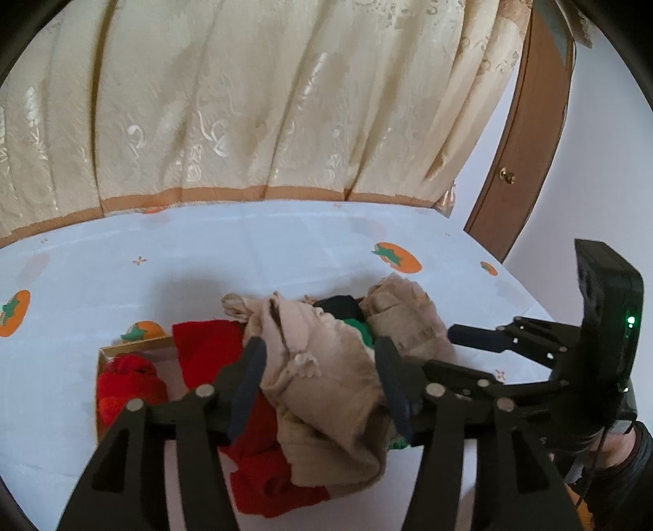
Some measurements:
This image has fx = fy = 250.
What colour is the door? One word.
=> Brown
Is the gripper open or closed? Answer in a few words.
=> It is open
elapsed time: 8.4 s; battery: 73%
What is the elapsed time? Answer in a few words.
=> 8.4 s
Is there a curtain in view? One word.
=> Yes
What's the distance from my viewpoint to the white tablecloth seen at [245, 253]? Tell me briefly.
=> It's roughly 12.9 inches from the lens.
